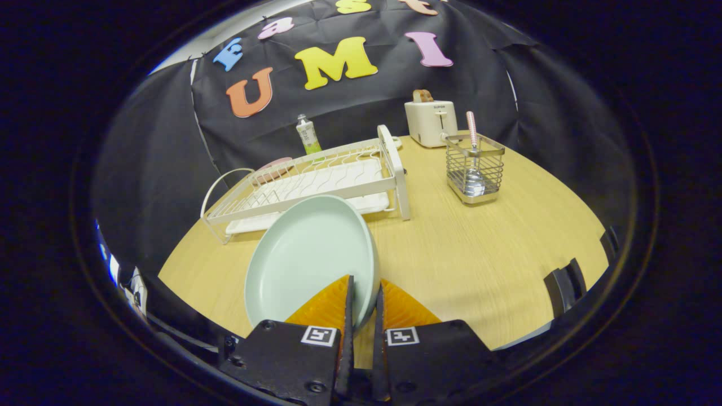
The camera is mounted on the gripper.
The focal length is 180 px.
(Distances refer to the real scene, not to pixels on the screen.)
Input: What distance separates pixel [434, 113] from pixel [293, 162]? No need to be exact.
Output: 427 millimeters
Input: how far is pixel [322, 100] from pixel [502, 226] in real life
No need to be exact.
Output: 840 millimeters
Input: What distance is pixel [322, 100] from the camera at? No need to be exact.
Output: 664 millimeters
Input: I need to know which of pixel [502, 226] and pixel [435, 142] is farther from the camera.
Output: pixel [435, 142]
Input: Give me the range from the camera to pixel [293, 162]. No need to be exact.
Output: 451 millimeters
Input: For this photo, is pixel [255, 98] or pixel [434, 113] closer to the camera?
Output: pixel [434, 113]
